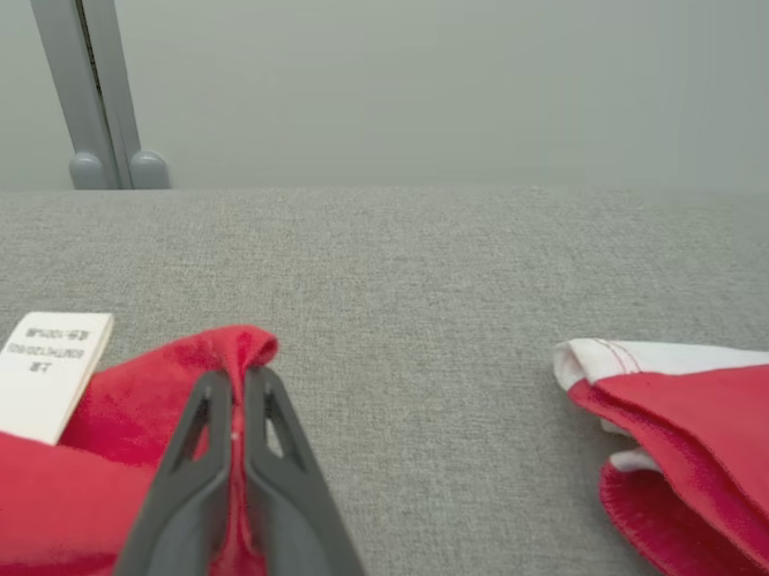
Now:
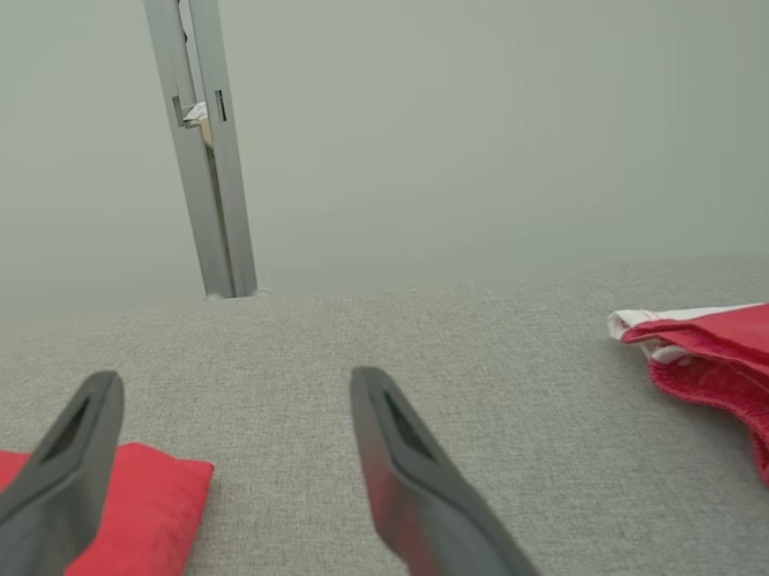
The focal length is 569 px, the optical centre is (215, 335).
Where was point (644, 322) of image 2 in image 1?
[610, 377]
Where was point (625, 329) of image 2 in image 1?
[577, 377]
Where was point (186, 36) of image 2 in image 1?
out of view
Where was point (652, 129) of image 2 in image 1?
out of view
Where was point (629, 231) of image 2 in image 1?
[612, 118]
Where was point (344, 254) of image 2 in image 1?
[252, 114]
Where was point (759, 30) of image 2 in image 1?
out of view
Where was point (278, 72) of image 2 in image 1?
out of view
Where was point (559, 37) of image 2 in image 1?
out of view
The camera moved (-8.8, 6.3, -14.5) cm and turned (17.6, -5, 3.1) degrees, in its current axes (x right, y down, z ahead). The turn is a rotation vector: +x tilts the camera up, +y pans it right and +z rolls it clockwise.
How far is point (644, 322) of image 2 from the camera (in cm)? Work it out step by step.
Match in image 1: (610, 377)
Lens distortion: too large to triangulate
Depth ~ 29.5 cm
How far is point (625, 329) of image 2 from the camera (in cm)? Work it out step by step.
Match in image 1: (577, 377)
Lens distortion: small
With the camera's turn undone = (577, 377) rotated by (-17.6, 5, -3.1) degrees = (688, 547)
Shift in y = 547 - 329 = 218 px
Pixels from centre = 547 - 335 = 212 px
Depth = (focal length * move down - pixels from centre * move ahead) / shift = (569 * 6.3 - 212 * (-14.5)) / 218 = (3584.7 - (-3074)) / 218 = 6658.7 / 218 = 30.5 cm
